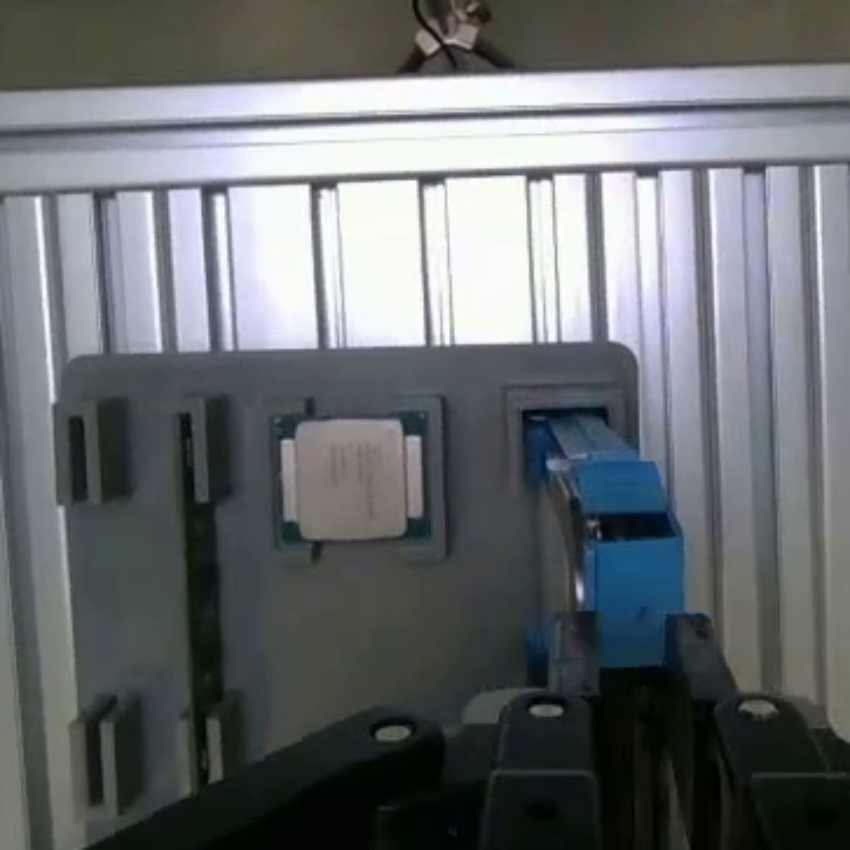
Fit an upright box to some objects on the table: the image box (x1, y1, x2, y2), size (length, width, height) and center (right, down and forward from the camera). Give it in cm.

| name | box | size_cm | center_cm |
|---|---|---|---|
| gray plastic board | [56, 344, 637, 838] | [19.8, 16.3, 3.3] | [-2.7, 5.5, 33.6] |

